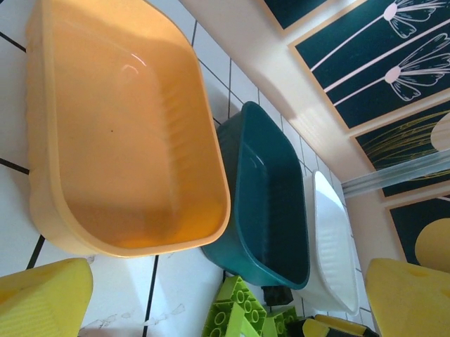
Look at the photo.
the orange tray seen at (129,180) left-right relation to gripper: Left.
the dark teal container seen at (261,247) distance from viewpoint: 402 mm.
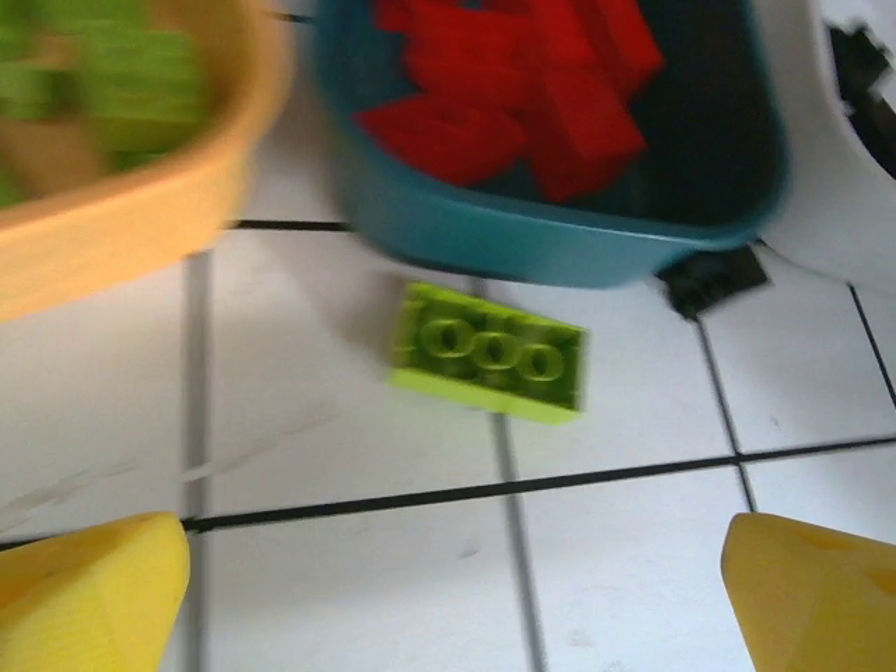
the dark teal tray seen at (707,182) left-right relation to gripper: Right.
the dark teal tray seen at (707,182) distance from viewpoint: 215 mm.
